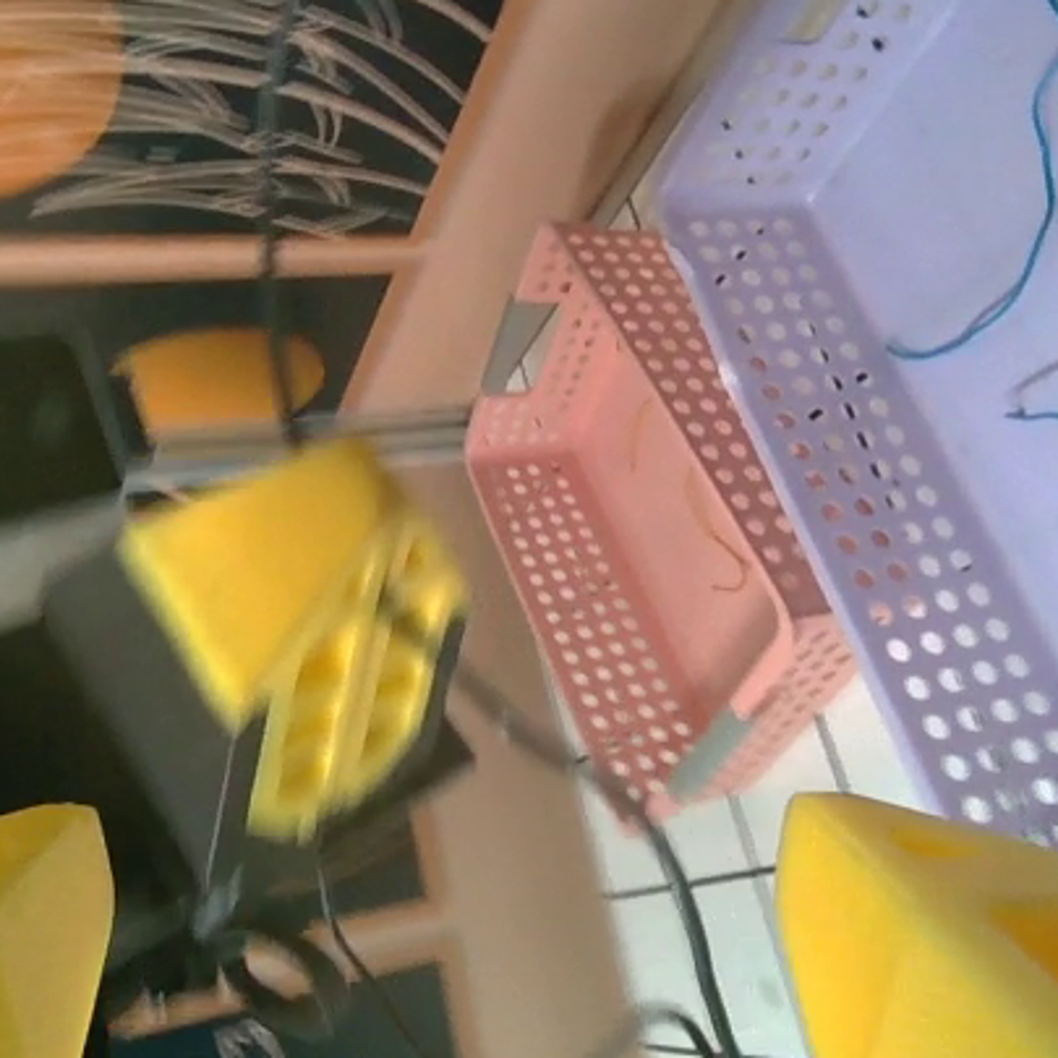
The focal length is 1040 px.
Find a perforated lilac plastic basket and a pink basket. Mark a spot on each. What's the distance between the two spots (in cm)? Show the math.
Perforated lilac plastic basket: at (1035, 591), depth ~ 39.4 cm
Pink basket: at (693, 643), depth ~ 61.9 cm
Difference across the image ~ 9.2 cm
Depth difference = 61.9 - 39.4 = 22.5 cm
Total distance = sqrt(difference across the image**2 + depth difference**2) = sqrt(9.2**2 + 22.5**2) = 24.3 cm
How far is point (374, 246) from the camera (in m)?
0.714
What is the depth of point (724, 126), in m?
0.446
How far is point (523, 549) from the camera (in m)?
0.680
